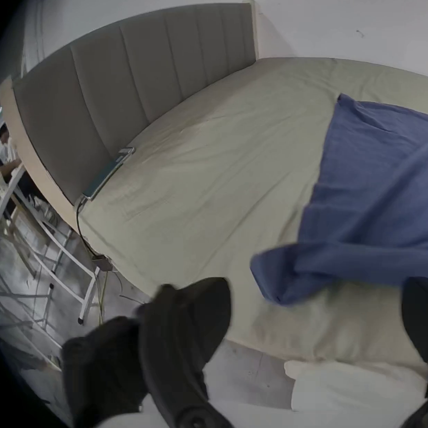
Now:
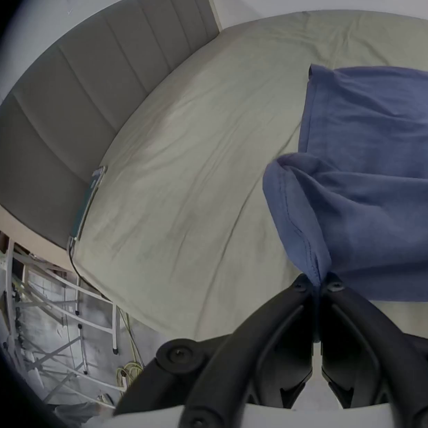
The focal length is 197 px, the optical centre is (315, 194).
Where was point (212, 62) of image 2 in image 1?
[246, 87]
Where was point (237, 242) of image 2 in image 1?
[242, 229]
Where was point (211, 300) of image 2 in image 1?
[208, 268]
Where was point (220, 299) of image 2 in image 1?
[216, 268]
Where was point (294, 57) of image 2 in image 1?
[315, 100]
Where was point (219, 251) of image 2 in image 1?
[225, 233]
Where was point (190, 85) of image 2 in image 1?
[224, 103]
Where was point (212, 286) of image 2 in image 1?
[212, 258]
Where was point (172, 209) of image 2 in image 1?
[192, 196]
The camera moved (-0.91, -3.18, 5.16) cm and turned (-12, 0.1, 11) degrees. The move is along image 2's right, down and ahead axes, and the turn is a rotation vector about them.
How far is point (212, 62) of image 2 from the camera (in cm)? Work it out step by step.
In image 1: (246, 87)
Lens distortion: too large to triangulate
Depth ≈ 41.1 cm
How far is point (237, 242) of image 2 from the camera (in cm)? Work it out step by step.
In image 1: (242, 229)
Lens distortion: too large to triangulate
Depth ≈ 16.1 cm
